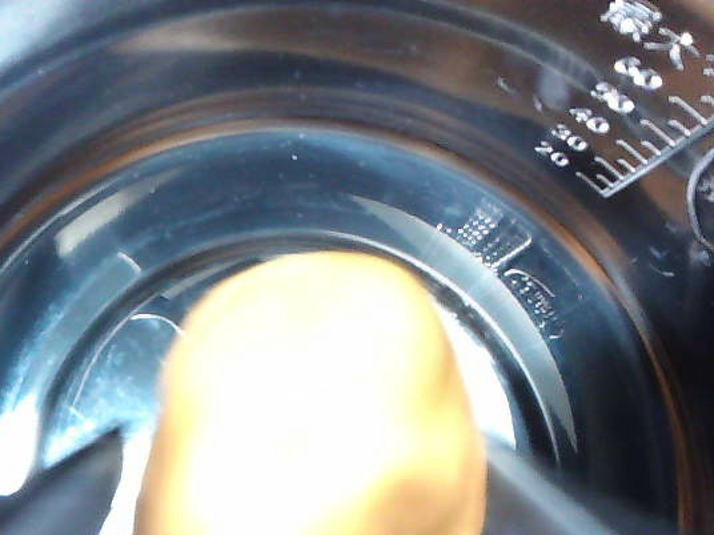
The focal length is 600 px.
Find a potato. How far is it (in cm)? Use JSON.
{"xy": [308, 459], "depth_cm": 9.3}
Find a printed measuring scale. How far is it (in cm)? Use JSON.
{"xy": [641, 93], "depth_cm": 10.1}
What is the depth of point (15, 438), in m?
0.161
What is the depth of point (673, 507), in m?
0.141
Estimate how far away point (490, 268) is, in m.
0.158
